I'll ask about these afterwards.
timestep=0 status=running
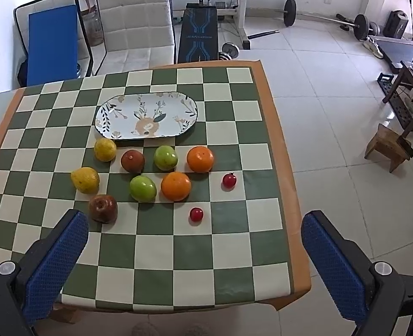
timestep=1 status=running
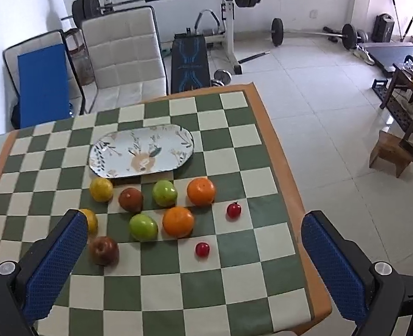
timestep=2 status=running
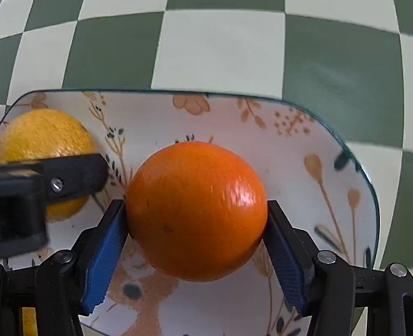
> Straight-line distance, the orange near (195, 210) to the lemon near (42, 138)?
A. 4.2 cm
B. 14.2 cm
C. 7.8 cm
C.
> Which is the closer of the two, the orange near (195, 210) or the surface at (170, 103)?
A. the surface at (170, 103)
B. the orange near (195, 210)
B.
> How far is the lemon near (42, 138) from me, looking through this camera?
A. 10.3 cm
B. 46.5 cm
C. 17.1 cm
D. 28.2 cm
A.
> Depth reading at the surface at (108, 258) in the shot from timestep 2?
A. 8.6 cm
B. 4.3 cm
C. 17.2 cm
A.
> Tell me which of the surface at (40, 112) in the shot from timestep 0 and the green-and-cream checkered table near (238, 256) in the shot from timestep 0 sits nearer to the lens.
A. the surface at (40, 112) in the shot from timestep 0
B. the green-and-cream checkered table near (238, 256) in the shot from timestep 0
B.
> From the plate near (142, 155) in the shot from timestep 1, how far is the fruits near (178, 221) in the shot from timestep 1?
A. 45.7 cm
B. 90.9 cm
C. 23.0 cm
C.
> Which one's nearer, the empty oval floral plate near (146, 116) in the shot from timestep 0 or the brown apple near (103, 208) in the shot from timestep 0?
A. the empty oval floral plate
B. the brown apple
B.
